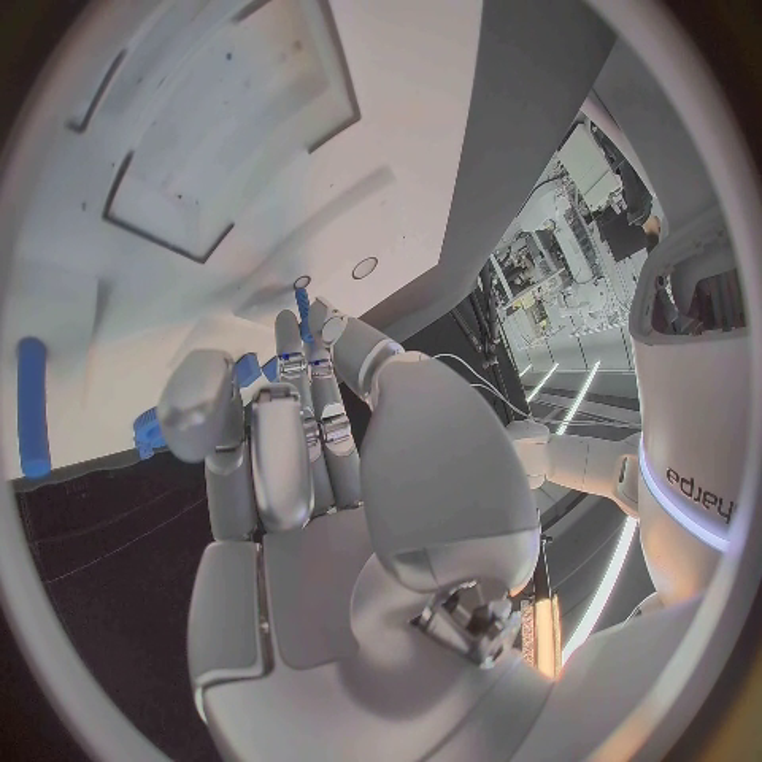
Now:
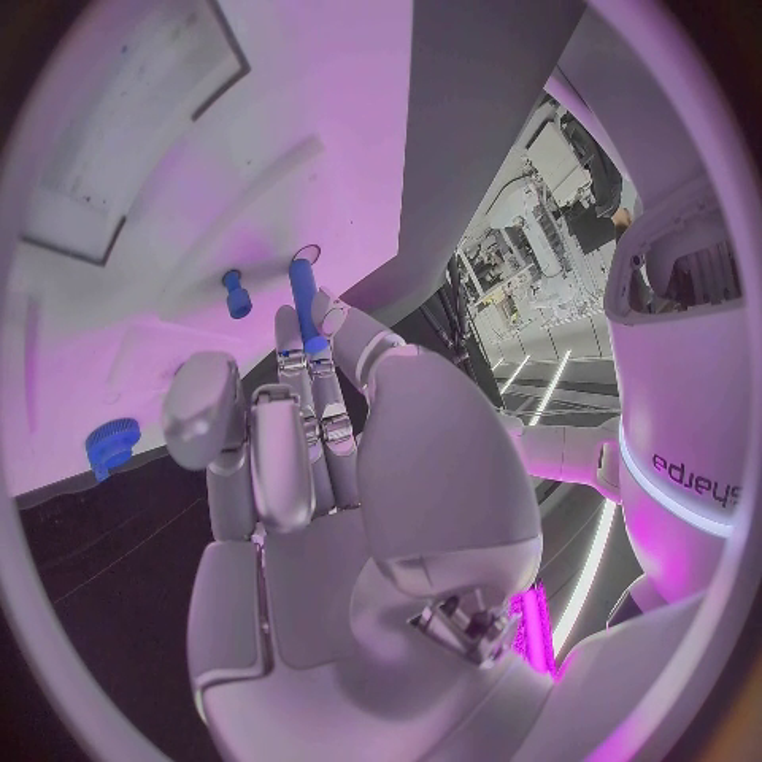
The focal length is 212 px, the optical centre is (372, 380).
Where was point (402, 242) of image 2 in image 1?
[443, 252]
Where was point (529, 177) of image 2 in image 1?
[560, 179]
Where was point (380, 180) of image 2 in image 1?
[432, 202]
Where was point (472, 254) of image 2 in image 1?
[502, 257]
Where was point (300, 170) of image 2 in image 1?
[371, 195]
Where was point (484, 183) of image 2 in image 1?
[520, 199]
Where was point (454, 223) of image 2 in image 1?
[491, 235]
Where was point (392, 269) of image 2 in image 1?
[431, 276]
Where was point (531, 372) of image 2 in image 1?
[559, 381]
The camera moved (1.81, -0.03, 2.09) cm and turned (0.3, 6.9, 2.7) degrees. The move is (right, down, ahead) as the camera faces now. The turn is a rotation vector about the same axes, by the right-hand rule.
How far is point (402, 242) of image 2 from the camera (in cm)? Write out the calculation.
Same point in image 1: (443, 252)
Lens distortion: too large to triangulate
Depth by eye ≈ 21.4 cm
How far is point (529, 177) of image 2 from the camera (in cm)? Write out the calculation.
Same point in image 1: (560, 179)
Lens distortion: too large to triangulate
Depth by eye ≈ 136.0 cm
